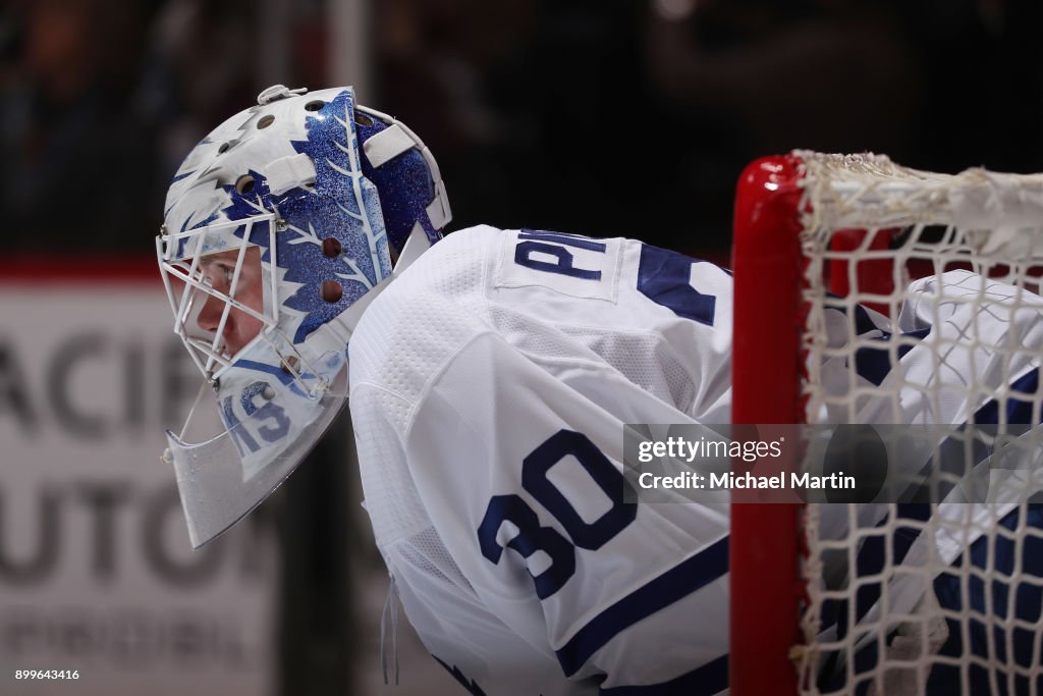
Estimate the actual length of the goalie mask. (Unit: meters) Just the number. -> 0.43
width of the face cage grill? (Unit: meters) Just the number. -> 0.14
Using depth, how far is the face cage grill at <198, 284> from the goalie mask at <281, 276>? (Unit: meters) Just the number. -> 0.07
